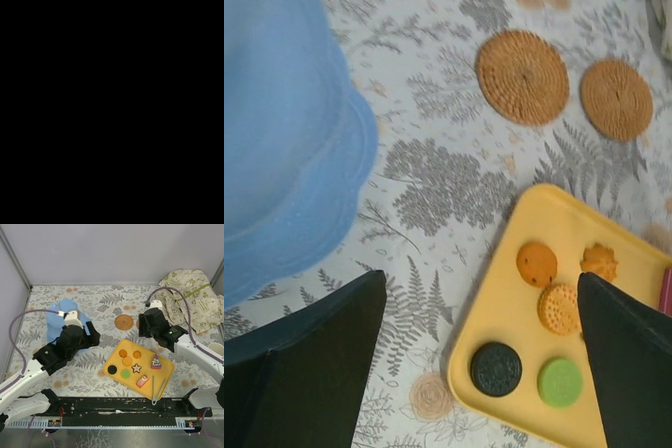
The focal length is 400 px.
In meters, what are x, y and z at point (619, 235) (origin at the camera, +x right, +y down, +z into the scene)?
(0.184, 0.013, 0.414)

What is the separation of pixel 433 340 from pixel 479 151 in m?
0.181

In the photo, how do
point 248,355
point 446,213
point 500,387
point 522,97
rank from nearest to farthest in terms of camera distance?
point 248,355 < point 500,387 < point 446,213 < point 522,97

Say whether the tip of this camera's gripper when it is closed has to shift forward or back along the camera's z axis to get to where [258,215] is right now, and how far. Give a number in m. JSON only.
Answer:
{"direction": "forward", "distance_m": 0.071}

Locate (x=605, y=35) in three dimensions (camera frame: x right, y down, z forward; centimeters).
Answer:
(18.9, -22.5, 46.4)

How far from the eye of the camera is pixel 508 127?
0.404m

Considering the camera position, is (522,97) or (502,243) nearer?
(502,243)

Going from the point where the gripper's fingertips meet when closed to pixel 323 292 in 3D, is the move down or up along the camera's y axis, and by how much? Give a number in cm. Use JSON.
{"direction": "down", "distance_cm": 3.5}

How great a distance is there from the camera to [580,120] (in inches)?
16.97

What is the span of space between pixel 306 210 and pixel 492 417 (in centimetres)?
23.1

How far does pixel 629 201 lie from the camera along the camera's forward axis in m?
0.431

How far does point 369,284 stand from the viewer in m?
0.132

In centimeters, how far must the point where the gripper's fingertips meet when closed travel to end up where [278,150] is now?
15.2

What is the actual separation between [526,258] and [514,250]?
0.014m

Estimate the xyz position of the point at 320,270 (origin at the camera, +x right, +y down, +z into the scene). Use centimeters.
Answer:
(-10.1, 3.7, 33.3)

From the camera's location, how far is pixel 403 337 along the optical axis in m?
0.341

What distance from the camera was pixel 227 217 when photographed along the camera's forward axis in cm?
21.9

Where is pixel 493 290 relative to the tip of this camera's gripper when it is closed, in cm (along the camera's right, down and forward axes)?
(2.9, 4.1, 21.8)

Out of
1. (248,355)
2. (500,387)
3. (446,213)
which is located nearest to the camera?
(248,355)

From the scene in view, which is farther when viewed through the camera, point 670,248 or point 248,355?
point 670,248

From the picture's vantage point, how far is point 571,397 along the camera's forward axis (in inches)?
14.31

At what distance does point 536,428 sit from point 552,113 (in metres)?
0.311

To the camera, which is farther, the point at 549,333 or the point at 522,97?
the point at 522,97

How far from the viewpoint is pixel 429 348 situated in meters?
0.345

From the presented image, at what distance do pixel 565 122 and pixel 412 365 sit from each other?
0.291 metres

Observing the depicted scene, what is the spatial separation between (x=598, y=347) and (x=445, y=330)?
0.246 metres

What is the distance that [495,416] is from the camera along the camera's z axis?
0.346m
